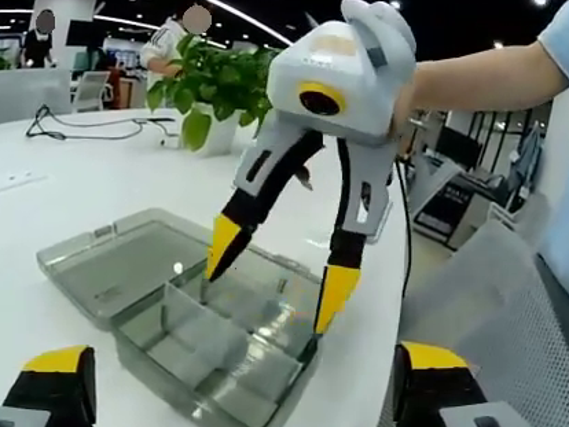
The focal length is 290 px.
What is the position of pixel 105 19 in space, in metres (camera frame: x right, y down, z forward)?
(-3.108, -3.655, 3.673)

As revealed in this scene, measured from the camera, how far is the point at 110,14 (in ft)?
12.000

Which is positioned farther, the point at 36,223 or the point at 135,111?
the point at 135,111

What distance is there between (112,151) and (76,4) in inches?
209.88

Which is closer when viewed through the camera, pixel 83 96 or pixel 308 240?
pixel 308 240

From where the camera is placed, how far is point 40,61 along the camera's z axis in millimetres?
2216

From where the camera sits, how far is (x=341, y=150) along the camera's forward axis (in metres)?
0.191

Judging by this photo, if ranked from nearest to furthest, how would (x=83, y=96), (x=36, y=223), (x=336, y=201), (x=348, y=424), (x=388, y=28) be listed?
(x=388, y=28) < (x=348, y=424) < (x=36, y=223) < (x=336, y=201) < (x=83, y=96)

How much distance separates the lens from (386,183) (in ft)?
0.601

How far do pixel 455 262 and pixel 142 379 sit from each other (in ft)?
1.162

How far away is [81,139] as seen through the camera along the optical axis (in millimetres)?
590

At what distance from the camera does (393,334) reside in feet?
0.924

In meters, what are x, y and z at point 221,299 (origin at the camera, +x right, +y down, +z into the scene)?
(-0.058, 0.082, 0.261)

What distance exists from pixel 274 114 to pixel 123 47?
5.491 m

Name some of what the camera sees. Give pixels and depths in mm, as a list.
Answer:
- box (195,339): 206 mm

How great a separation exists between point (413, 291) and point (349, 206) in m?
0.259

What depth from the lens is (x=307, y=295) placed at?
0.261 metres

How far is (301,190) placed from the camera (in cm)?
63.6
